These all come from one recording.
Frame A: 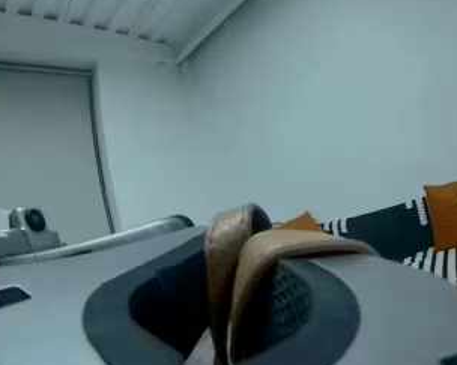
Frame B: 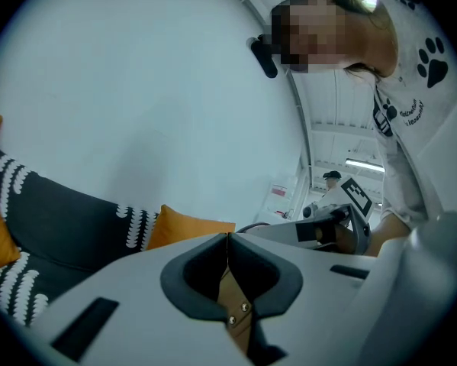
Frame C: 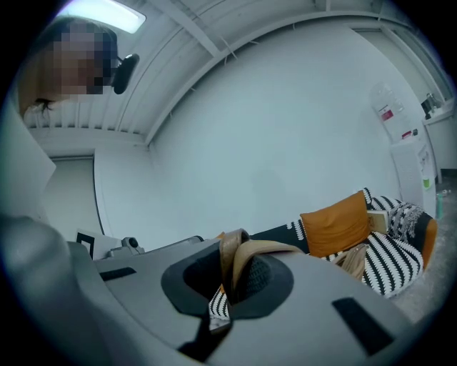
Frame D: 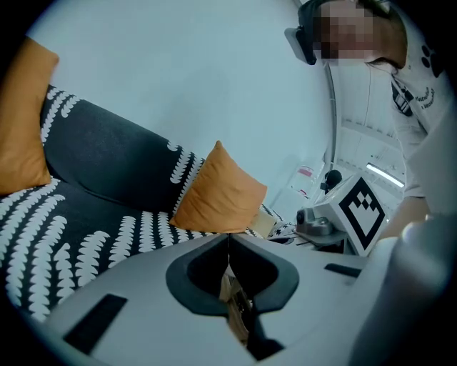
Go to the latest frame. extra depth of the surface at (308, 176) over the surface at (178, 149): 2.3 ft
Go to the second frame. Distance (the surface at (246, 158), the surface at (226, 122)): 1.1 ft
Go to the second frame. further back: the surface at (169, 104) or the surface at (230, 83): the surface at (230, 83)
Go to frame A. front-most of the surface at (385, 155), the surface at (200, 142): the surface at (385, 155)
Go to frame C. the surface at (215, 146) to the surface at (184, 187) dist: 2.4 ft
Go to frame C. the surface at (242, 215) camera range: 3.7 ft
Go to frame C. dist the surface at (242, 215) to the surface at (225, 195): 1.0 ft
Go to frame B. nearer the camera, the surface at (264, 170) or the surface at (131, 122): the surface at (131, 122)
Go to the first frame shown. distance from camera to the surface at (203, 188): 7.9 ft
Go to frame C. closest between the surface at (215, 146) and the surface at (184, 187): the surface at (215, 146)
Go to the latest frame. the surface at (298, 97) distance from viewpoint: 3.0 ft
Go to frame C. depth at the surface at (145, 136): 5.6 ft
